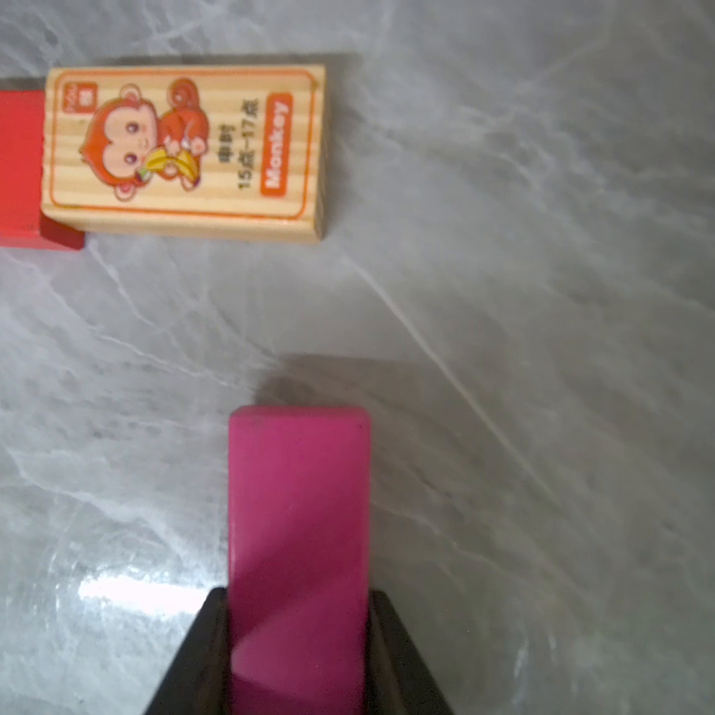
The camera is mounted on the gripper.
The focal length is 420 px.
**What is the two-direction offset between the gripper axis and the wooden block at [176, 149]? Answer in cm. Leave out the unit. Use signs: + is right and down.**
(-2.6, -8.8)

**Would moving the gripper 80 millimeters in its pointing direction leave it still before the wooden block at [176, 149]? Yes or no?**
no

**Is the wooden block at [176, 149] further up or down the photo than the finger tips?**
up

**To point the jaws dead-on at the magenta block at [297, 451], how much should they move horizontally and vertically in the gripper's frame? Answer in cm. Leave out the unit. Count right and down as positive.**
(-0.1, -3.8)

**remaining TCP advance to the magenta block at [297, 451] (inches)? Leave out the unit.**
0.2

